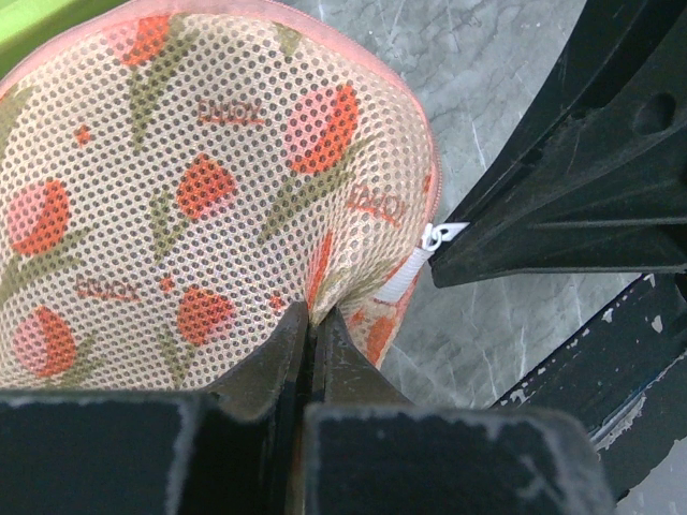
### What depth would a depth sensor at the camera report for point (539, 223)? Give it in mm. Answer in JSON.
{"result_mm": 138}

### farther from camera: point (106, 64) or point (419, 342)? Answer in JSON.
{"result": "point (419, 342)"}

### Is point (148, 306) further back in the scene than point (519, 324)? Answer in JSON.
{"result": false}

